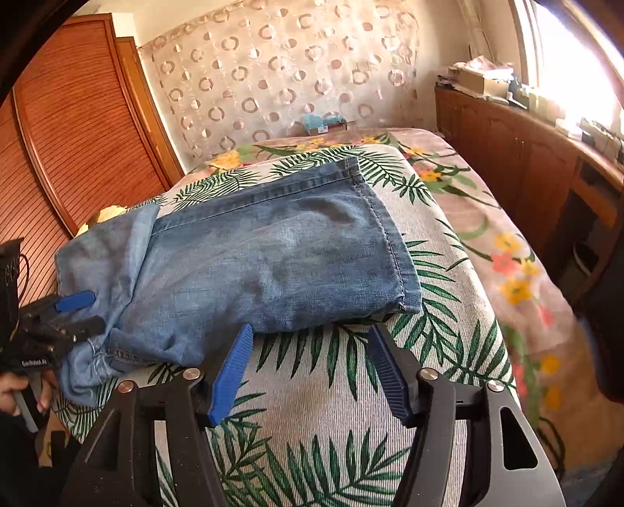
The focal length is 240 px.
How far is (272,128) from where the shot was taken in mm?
1794

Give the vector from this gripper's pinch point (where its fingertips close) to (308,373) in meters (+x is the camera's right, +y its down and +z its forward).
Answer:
(-0.001, 0.027, 0.007)

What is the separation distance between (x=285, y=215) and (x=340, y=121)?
1773 millimetres

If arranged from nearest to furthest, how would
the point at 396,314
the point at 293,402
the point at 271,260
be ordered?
the point at 293,402 → the point at 396,314 → the point at 271,260

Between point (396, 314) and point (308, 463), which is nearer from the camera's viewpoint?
point (308, 463)

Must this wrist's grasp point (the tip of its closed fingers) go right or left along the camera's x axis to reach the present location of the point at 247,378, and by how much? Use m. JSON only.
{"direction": "left", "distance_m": 0.041}

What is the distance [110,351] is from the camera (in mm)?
160

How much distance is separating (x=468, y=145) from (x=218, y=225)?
1693mm

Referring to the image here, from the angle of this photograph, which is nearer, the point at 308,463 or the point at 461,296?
the point at 308,463

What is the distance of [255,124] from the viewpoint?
177.3 cm

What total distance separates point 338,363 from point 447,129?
1.993 m

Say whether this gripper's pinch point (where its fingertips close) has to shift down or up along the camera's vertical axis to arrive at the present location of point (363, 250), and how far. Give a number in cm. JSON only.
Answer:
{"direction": "up", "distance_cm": 5.0}

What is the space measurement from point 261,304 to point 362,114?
197.6 cm

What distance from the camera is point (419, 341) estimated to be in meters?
0.130

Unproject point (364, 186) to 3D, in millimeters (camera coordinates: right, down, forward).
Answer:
(63, -91, 260)

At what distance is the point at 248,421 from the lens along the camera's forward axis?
119 mm

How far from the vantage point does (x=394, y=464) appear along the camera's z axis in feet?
0.283

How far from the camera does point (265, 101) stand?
1.629 metres

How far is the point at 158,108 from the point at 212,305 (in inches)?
94.97

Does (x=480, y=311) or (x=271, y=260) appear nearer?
(x=480, y=311)

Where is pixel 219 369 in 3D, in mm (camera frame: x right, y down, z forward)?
(-33, 38, 80)

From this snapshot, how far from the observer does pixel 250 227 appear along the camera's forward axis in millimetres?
248

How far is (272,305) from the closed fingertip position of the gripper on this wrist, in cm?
4.5

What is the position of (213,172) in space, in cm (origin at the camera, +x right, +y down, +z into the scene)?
(-49.1, -49.0, 112.6)

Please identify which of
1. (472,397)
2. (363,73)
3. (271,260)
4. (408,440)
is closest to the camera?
(472,397)

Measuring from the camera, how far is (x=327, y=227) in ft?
0.729

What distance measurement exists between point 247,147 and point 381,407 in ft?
4.792
